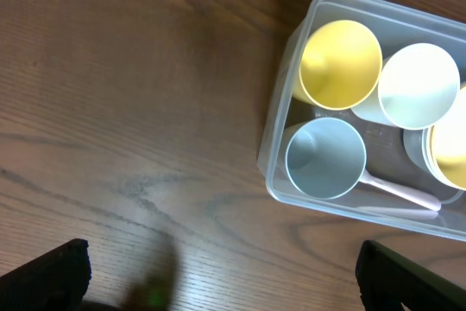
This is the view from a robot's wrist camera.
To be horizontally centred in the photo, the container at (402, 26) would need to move left.
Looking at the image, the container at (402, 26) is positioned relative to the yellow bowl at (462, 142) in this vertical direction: up.
